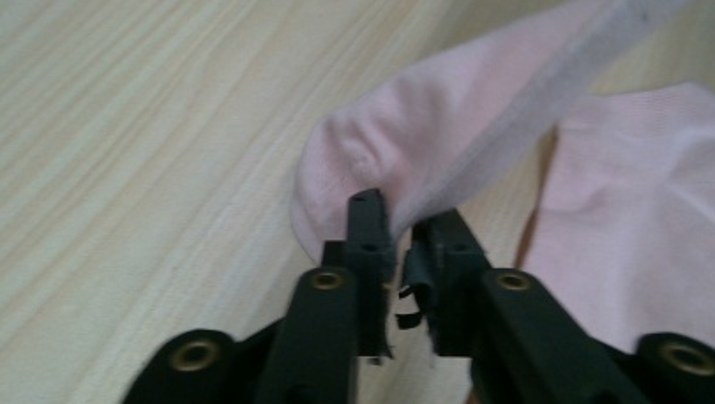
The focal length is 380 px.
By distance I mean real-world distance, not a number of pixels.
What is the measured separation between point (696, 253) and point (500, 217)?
0.212ft

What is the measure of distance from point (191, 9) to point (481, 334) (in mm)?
176

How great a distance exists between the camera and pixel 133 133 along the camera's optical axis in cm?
14.4

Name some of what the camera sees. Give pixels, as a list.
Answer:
- sock [447,124]

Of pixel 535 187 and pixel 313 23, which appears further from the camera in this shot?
pixel 313 23

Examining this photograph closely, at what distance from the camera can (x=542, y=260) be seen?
0.125m

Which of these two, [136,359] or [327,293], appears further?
[136,359]

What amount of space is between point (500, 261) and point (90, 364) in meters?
0.131

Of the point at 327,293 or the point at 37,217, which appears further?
the point at 37,217

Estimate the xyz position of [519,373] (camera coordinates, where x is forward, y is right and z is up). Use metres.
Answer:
(0.053, 0.023, -0.024)

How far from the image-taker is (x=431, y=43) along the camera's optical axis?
0.545 ft

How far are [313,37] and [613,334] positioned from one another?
15.7 centimetres

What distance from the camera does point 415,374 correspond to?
115 mm

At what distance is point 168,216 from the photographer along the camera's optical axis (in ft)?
0.431

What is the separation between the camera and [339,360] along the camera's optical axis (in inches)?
1.99

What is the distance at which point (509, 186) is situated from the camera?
14.0 centimetres

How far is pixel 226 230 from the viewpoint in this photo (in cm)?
13.0

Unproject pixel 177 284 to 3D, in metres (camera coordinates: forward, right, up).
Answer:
(0.123, -0.057, -0.026)
